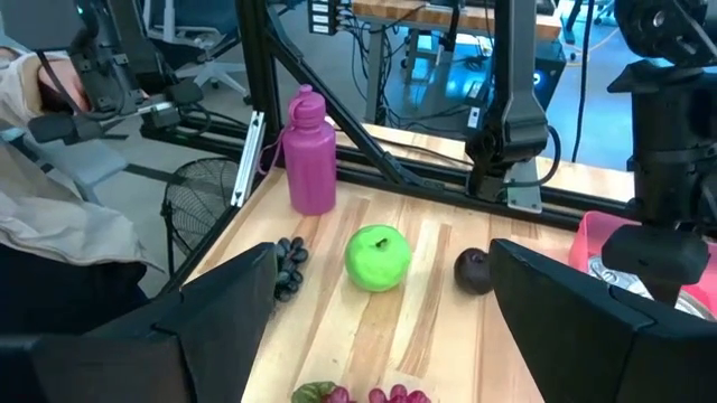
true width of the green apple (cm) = 7.8
